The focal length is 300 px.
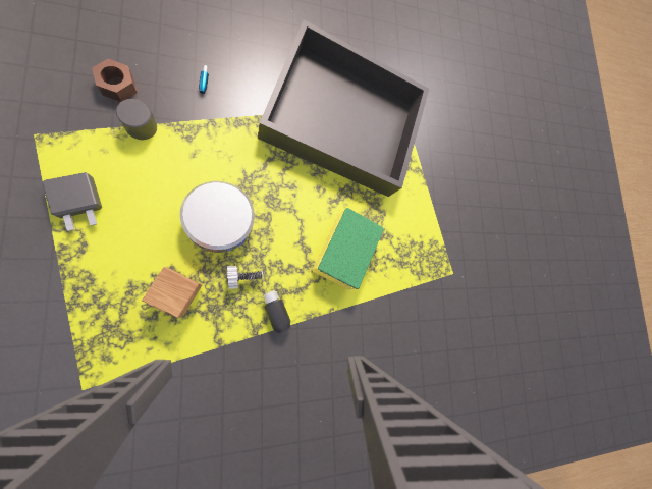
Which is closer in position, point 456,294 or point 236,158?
point 236,158

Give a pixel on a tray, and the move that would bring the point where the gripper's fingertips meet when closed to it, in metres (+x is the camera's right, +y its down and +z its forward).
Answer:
[344,111], offset (0.053, -0.250, 0.361)

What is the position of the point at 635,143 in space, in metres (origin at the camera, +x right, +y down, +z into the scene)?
(1.912, -0.627, 1.885)

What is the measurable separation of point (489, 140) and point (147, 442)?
2.217 ft

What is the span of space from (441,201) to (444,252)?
0.085 m

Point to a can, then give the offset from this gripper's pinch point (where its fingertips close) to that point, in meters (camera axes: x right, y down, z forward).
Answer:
[217, 216], offset (-0.105, -0.077, 0.251)

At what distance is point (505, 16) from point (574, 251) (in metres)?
0.486

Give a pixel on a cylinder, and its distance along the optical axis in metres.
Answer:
(137, 118), 0.356 metres

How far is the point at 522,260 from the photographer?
1.737ft

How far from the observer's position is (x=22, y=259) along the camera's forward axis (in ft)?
1.086

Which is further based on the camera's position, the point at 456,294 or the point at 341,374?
the point at 456,294

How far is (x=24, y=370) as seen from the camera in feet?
1.039

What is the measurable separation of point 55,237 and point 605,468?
2.211 metres

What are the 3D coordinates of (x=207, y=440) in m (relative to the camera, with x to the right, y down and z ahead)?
(-0.138, 0.227, 0.353)

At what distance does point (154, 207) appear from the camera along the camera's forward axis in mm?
376

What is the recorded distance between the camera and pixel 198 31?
428mm

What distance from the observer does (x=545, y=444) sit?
484 mm

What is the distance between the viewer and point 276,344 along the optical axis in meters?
0.392

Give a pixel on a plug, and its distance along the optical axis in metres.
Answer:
(276, 312), 0.374 metres

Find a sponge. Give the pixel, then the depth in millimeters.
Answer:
(348,250), 402 millimeters

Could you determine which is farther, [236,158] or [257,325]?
[236,158]

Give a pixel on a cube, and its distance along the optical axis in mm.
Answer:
(171, 292), 330 mm

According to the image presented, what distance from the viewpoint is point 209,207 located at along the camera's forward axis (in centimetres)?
36.1
